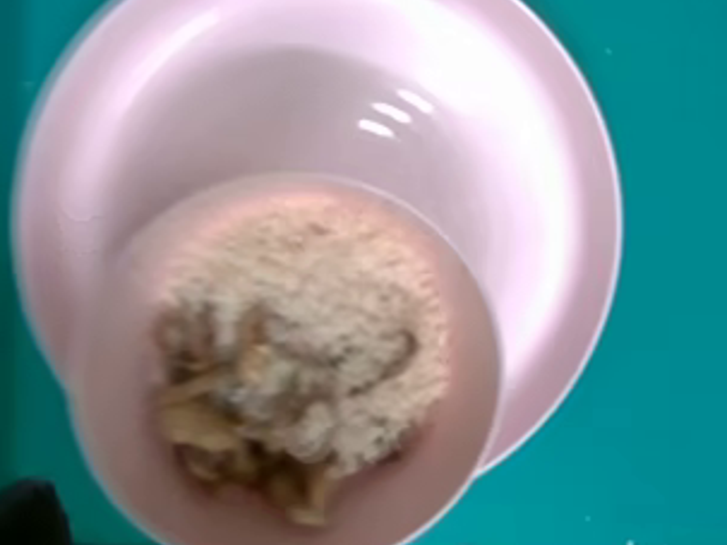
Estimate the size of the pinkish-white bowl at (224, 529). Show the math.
True size ≈ 12.1 cm
Edge pixels: (139, 525), (433, 231)
Apparent size = √((433 - 139)² + (525 - 231)²) = 416 px
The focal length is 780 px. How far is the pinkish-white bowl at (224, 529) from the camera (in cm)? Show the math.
Depth = focal length · true size / apparent size = 780 · 12.1 / 416 = 22.7 cm
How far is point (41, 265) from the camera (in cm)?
23.9
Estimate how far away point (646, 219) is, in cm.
27.8
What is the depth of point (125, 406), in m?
0.23
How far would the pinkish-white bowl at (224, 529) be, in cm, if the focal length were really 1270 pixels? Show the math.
Depth = focal length · true size / apparent size = 1270 · 12.1 / 416 = 36.9 cm
